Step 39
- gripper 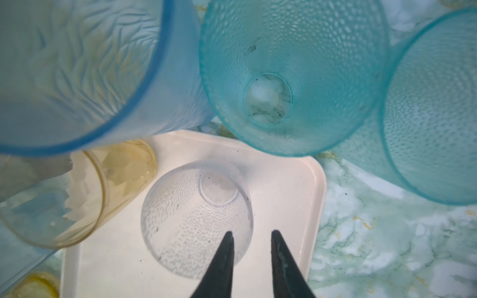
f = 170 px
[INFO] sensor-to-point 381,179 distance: 7.6 inches
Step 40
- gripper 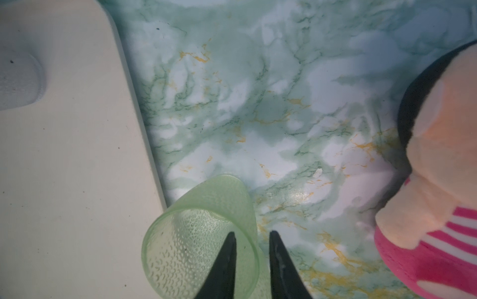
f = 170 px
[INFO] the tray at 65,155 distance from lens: 7.0 inches
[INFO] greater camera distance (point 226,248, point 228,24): Point 228,24
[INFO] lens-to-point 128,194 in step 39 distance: 5.2 inches
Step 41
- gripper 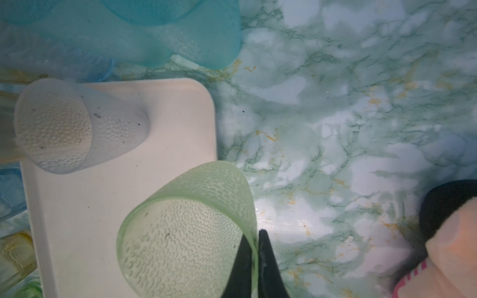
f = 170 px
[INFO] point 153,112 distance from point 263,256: 8.1 inches
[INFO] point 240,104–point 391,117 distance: 6.8 inches
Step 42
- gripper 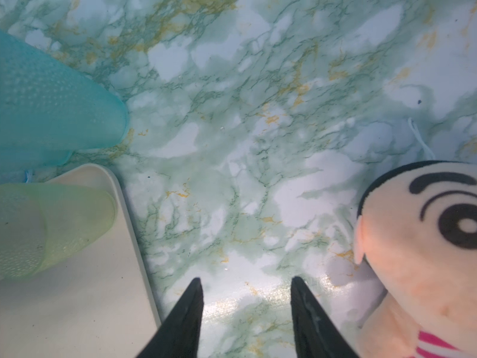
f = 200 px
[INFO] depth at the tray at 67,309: 10.4 inches
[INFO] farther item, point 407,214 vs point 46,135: Point 46,135
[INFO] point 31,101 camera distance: 5.5 inches
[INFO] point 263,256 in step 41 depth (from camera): 2.8 inches
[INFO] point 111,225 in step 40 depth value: 7.5 inches
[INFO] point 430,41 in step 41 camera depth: 7.0 inches
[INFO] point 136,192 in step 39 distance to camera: 6.0 inches
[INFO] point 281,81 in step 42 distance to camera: 7.7 inches
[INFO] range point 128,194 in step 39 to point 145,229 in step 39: 1.6 inches
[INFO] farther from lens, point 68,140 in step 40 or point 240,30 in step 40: Point 68,140 in step 40
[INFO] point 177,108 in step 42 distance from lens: 8.7 inches
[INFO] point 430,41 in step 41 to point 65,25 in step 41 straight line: 12.4 inches
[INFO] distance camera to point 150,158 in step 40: 6.6 inches
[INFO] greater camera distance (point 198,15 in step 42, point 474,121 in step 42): Point 198,15 in step 42
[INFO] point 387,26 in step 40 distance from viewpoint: 5.6 inches
